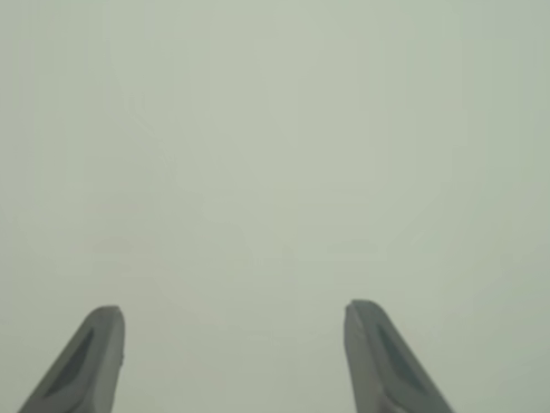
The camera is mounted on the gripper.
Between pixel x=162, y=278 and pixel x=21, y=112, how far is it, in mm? 262 mm
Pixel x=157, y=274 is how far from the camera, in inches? 26.0 in
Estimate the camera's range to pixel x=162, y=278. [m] 0.662 m
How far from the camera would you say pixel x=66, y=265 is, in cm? 69.6 cm
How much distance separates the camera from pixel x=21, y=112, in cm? 65.4 cm
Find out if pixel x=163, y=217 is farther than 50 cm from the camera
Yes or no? yes
